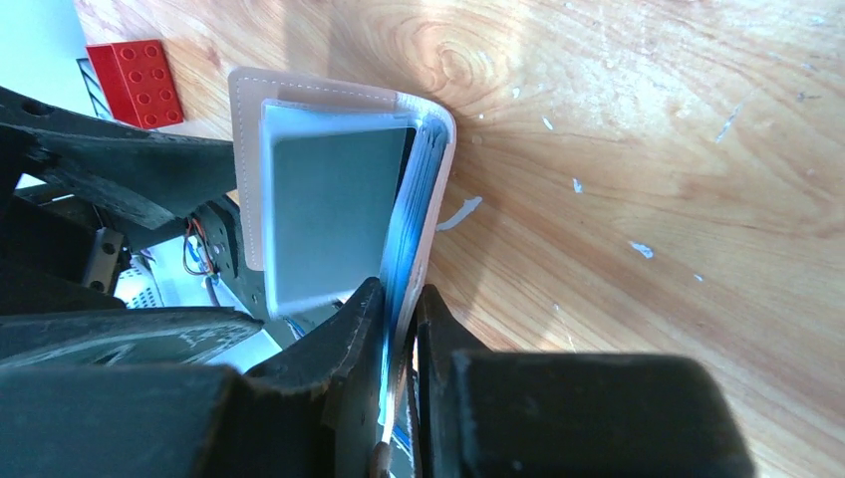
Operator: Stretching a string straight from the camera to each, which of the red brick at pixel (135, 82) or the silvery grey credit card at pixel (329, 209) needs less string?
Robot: the silvery grey credit card
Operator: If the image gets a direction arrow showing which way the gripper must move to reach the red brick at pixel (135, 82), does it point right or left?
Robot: left
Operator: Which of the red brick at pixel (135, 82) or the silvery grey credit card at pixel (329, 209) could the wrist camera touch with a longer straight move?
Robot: the red brick
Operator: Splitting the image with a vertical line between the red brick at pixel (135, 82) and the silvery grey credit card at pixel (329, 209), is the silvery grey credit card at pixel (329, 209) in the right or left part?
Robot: right
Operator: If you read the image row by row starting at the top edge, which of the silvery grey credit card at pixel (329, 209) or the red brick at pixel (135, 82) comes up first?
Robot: the red brick
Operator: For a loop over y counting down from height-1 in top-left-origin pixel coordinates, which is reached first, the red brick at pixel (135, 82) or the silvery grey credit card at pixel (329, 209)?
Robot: the silvery grey credit card
